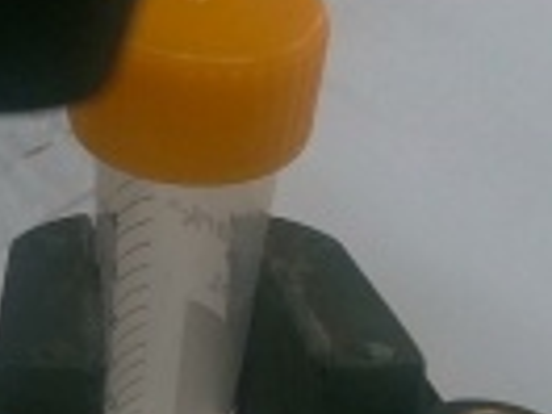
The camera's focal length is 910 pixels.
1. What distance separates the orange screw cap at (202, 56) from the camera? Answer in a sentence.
The orange screw cap at (202, 56) sits 6 cm from the camera.
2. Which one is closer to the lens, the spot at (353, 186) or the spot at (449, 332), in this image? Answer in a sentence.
From the camera's viewpoint, the closer of the spot at (353, 186) and the spot at (449, 332) is the spot at (449, 332).
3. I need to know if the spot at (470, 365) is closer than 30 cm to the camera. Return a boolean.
true
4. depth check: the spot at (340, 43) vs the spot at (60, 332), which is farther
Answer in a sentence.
Of the spot at (340, 43) and the spot at (60, 332), the camera is farther from the spot at (340, 43).
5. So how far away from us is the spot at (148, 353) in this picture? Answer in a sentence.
In this image, the depth of the spot at (148, 353) is roughly 8 cm.
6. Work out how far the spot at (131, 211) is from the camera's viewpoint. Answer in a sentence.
Along the camera's viewing axis, the spot at (131, 211) is 7 cm out.
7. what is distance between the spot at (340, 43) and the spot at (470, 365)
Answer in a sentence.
The distance separating the spot at (340, 43) and the spot at (470, 365) is roughly 14 cm.
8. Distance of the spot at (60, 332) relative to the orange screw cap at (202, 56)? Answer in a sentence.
A string stretched from the orange screw cap at (202, 56) to the spot at (60, 332) would measure 3 cm.
